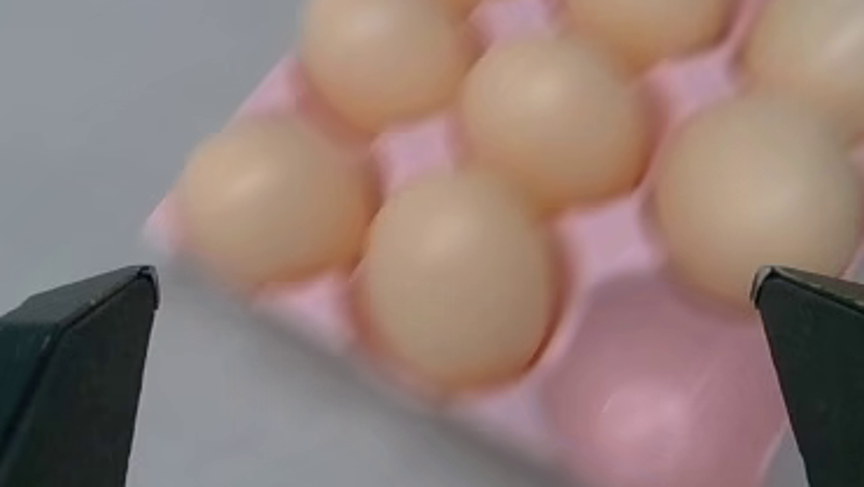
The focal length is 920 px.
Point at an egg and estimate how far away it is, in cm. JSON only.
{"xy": [760, 187], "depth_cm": 16.6}
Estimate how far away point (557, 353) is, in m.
0.181
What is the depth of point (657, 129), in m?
0.198
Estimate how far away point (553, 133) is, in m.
0.185
